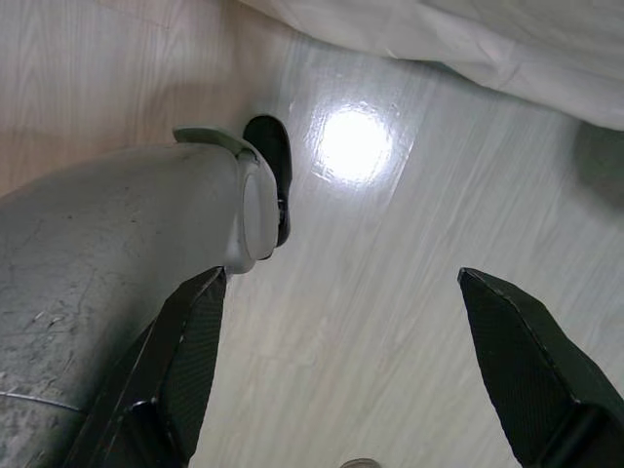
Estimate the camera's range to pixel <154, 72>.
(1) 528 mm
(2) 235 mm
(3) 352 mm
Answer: 1
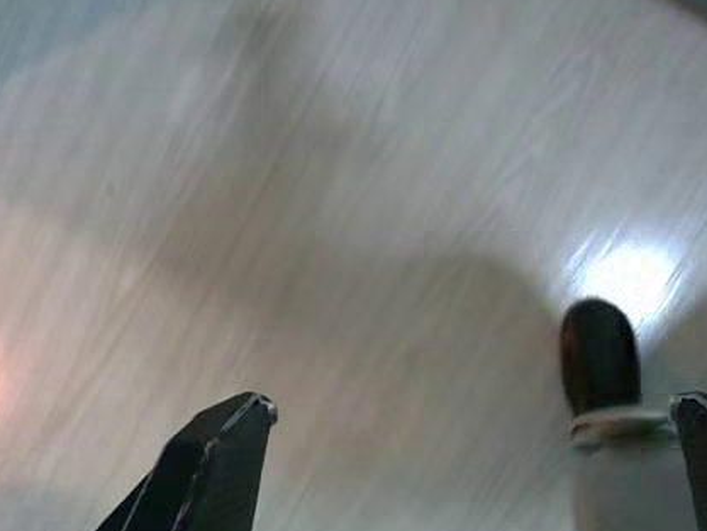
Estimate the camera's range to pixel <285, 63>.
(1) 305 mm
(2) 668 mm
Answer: 2
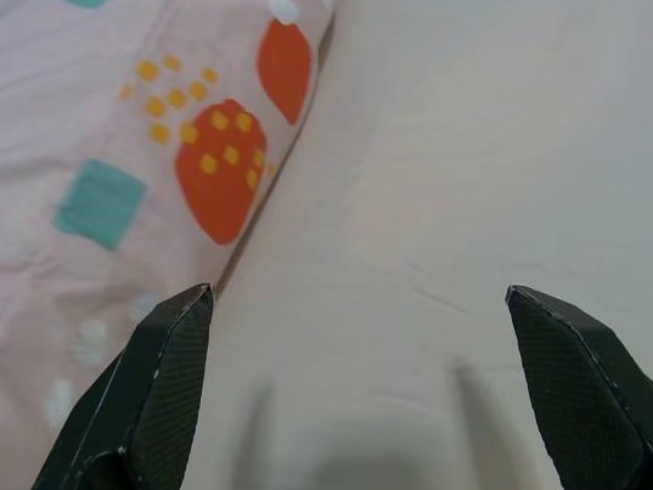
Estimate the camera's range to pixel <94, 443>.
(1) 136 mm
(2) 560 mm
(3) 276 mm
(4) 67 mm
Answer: 4
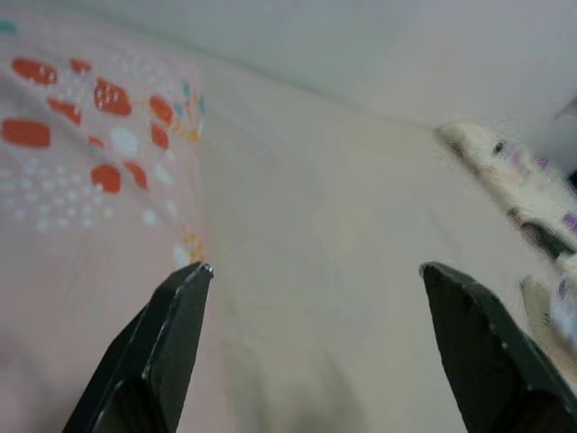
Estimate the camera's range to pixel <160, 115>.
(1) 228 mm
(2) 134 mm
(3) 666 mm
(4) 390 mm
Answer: 4
